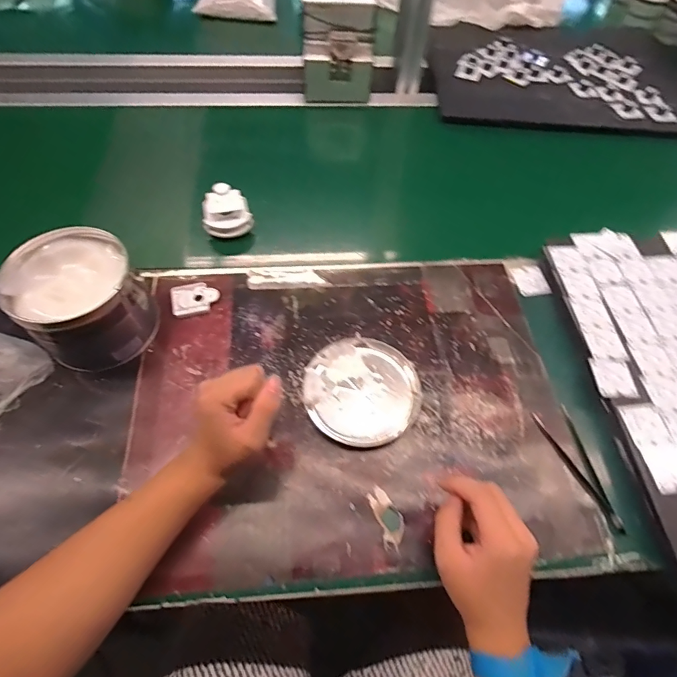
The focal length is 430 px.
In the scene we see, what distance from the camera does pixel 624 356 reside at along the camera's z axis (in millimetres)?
504

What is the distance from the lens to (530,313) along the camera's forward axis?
56.9 cm

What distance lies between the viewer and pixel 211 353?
52.0cm

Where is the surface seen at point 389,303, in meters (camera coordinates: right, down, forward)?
(0.066, -0.045, 0.565)

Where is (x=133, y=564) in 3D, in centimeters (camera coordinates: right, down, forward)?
(-17.8, 19.6, 37.4)

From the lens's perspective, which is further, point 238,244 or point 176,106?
point 176,106

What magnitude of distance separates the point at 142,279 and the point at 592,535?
0.587 m

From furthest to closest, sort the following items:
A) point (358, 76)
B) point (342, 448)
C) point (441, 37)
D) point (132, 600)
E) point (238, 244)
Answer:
1. point (441, 37)
2. point (358, 76)
3. point (238, 244)
4. point (342, 448)
5. point (132, 600)

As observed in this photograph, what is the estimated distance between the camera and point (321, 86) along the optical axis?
78.6cm

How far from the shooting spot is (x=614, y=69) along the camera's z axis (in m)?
0.884

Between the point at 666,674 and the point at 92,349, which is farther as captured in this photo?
the point at 666,674

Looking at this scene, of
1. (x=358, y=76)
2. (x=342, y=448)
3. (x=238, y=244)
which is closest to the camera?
(x=342, y=448)

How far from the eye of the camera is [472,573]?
359mm

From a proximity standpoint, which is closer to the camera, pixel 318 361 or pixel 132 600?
pixel 132 600

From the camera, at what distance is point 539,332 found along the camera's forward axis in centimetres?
56.0

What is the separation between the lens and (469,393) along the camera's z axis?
50.2 centimetres

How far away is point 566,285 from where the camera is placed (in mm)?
563

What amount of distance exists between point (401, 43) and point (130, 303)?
0.707m

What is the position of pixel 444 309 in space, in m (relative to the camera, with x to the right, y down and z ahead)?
(0.139, -0.038, 0.564)

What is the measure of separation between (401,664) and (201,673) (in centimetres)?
24.0

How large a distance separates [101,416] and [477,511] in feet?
1.299

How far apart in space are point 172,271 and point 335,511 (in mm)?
371

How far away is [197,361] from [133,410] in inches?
3.39
